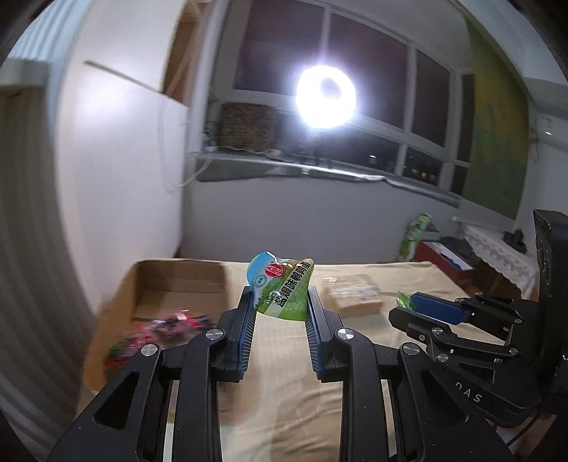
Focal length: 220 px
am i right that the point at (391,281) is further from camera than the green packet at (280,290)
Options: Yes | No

Yes

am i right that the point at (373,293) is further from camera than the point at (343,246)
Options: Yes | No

No

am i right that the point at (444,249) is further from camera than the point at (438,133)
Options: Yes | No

No

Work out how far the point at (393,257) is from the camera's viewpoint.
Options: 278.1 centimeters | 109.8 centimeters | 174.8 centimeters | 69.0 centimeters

109.8 centimeters

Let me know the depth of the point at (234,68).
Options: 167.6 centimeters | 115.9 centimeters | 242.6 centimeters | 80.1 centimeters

115.9 centimeters

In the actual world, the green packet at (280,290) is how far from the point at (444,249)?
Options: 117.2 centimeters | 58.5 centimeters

117.2 centimeters

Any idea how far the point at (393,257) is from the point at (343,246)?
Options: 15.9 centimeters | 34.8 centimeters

34.8 centimeters

